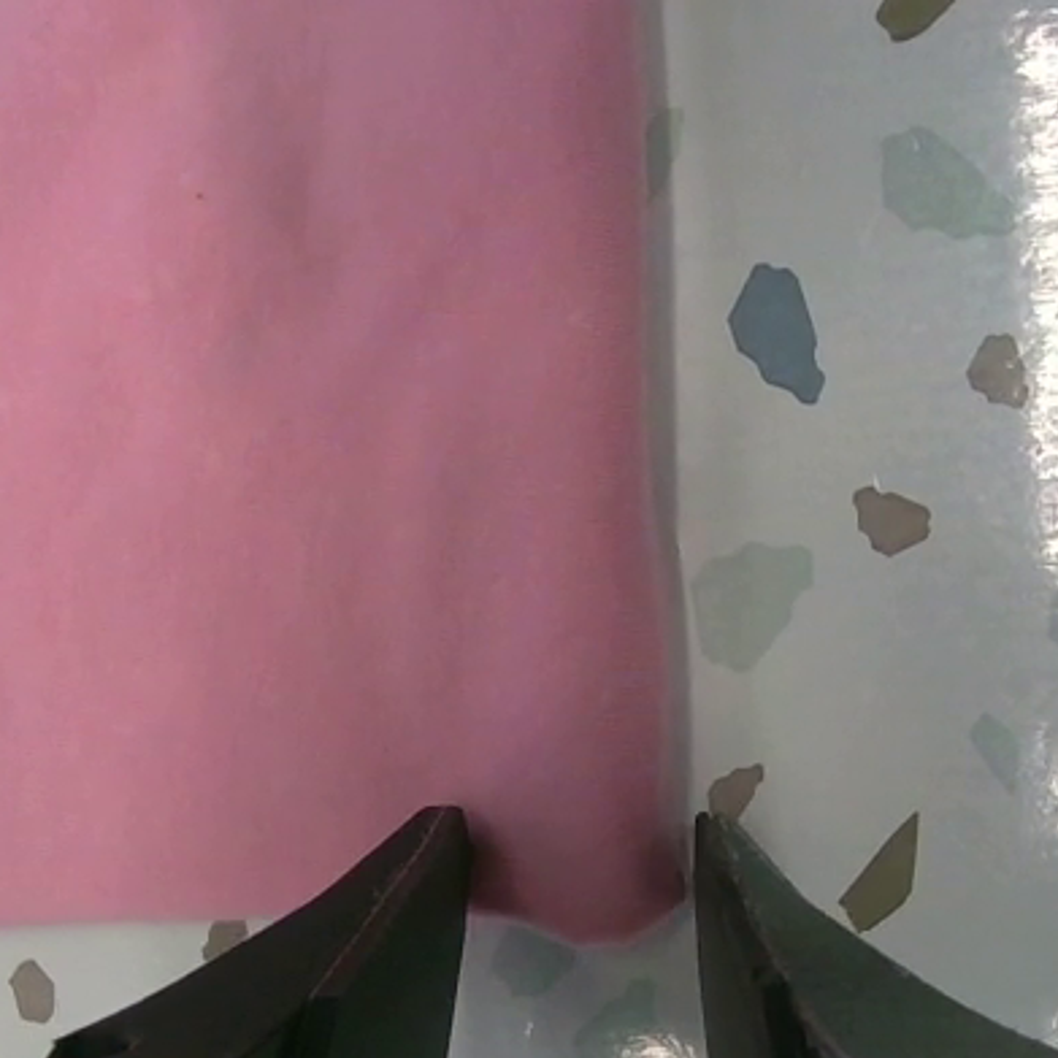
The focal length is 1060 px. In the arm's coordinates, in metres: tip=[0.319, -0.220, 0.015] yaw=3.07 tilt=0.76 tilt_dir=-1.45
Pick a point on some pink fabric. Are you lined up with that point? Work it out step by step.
Pink fabric: pixel (207, 534)
Where the gripper would land if it went straight down: (584, 825)
Offset right in the image ≈ -0.056 m
Offset up in the image ≈ 0.041 m
Image right, in the arm's axes = (cos(yaw), sin(yaw)) = (cos(3.07), sin(3.07)) = (-0.997, 0.072)
Image up, in the arm's axes = (-sin(yaw), cos(yaw)) = (-0.072, -0.997)
Move = offset right * image right + offset up * image up = -0.056 * (-0.997, 0.072) + 0.041 * (-0.072, -0.997) = (0.053, -0.045) m
Goal = tip + move = (0.319, -0.220) + (0.053, -0.045) = (0.372, -0.265) m
Length of the move = sqrt(0.053^2 + (-0.045)^2) = 0.070 m
Lined up (within 0.02 m)? 0.070 >= 0.02, so no
